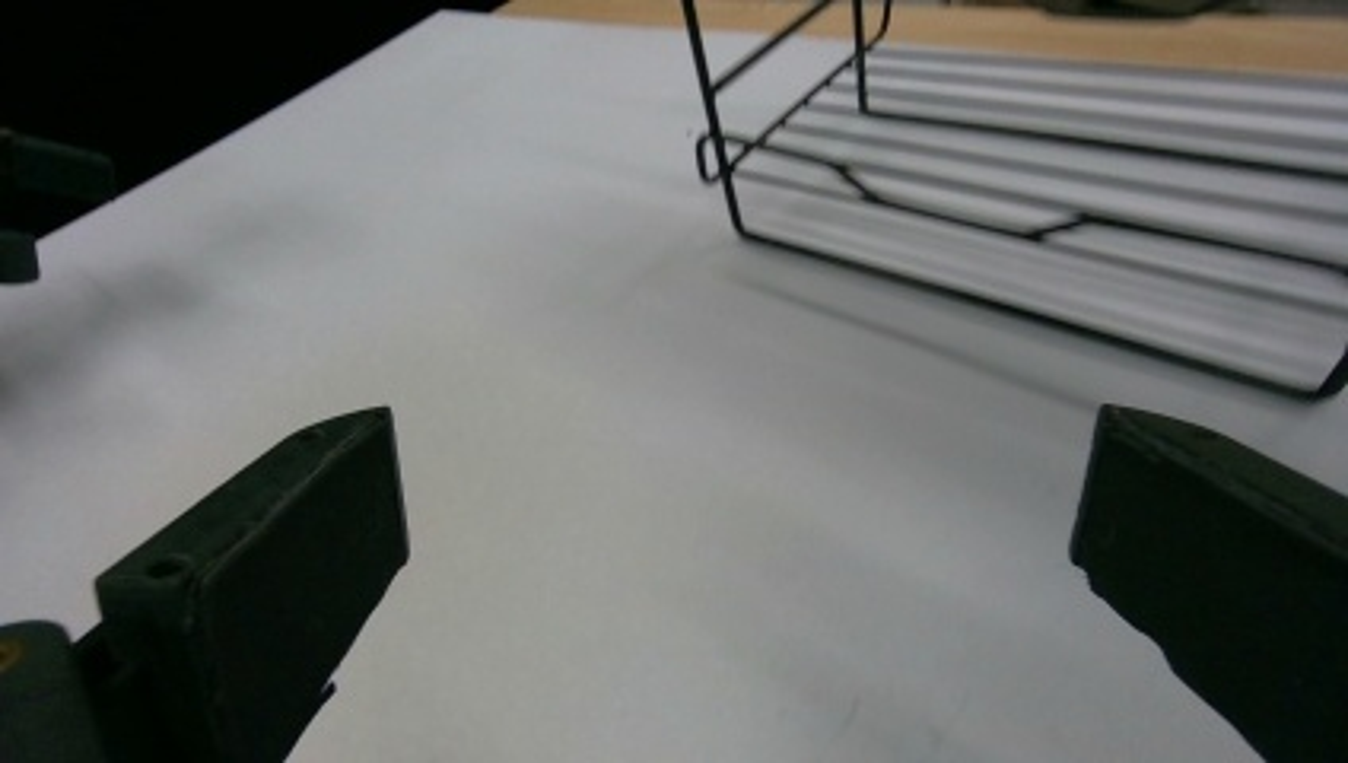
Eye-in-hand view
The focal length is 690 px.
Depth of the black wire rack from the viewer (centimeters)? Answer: 24.3 cm
